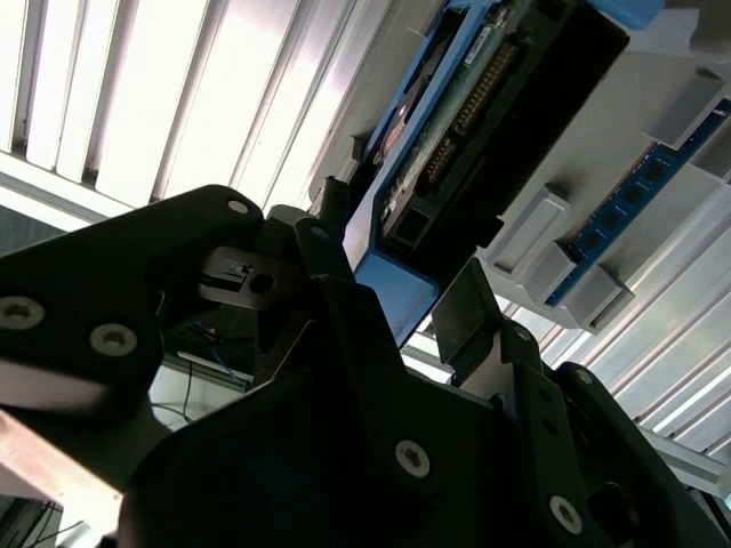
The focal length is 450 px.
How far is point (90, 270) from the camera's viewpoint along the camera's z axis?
0.074 m

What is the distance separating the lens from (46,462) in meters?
0.061

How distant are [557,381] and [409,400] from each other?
0.199 feet

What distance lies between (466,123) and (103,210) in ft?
0.835

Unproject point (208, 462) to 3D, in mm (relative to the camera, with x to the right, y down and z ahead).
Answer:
(-21, 26, 60)

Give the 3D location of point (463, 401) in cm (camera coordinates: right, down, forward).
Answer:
(2.0, 2.6, 9.1)

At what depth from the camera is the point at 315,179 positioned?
261 mm

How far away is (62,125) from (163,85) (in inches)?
2.59

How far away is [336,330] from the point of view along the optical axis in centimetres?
8.3

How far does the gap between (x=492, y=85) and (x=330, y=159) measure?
16.4 centimetres

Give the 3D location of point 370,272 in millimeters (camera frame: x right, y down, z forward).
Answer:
(2, 0, 116)

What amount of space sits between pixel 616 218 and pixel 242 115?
0.213 meters

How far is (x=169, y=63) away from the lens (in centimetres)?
23.4

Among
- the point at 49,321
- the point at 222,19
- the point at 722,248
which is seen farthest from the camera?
the point at 722,248

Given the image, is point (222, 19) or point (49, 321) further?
point (222, 19)

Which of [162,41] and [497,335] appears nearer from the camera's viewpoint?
[497,335]

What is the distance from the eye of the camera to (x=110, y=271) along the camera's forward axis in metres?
0.076

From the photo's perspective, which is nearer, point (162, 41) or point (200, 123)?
point (162, 41)

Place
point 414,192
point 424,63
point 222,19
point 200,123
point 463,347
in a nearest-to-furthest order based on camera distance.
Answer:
point 414,192, point 463,347, point 424,63, point 222,19, point 200,123

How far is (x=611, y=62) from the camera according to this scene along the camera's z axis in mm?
92

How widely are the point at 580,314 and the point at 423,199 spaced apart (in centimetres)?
21.5

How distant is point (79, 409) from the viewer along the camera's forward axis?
61 millimetres

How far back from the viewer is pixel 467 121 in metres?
0.101
